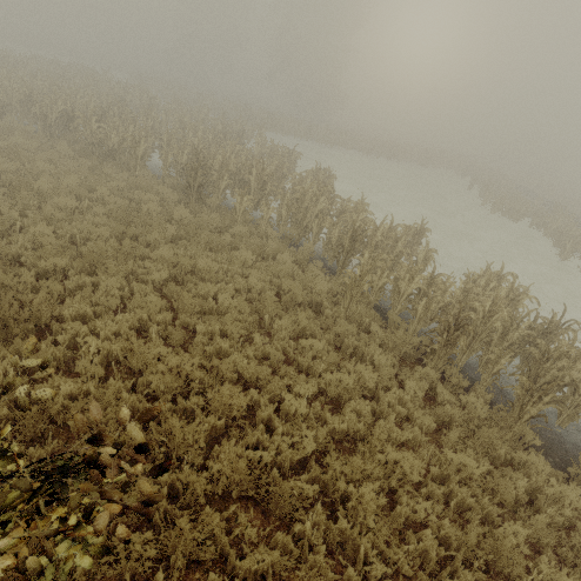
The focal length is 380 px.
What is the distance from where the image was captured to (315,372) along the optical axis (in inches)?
289

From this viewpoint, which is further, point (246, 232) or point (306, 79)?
point (306, 79)

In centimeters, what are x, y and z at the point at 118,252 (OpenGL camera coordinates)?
(-419, 94, -896)

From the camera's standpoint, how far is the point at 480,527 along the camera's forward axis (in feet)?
17.5

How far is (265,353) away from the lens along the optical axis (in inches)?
297

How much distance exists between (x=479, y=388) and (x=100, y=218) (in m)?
10.4

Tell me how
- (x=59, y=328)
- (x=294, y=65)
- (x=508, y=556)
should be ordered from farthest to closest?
(x=294, y=65) → (x=59, y=328) → (x=508, y=556)

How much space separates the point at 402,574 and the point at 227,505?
2320mm

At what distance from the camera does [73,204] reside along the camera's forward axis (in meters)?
10.3

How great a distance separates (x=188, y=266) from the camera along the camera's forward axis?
8954 millimetres

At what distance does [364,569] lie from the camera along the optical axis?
4708 mm

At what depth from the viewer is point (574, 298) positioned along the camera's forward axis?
16900 mm

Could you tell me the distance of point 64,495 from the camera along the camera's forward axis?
2623 millimetres

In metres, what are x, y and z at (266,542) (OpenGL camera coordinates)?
(-0.30, -3.08, -4.67)

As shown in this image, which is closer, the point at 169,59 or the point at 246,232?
the point at 246,232

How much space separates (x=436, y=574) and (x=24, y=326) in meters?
7.16

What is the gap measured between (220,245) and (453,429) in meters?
7.26

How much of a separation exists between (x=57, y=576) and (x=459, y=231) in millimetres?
23154

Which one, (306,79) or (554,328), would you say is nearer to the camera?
(554,328)

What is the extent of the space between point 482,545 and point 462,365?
4.81m

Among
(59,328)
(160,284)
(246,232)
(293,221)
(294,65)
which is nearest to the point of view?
(59,328)
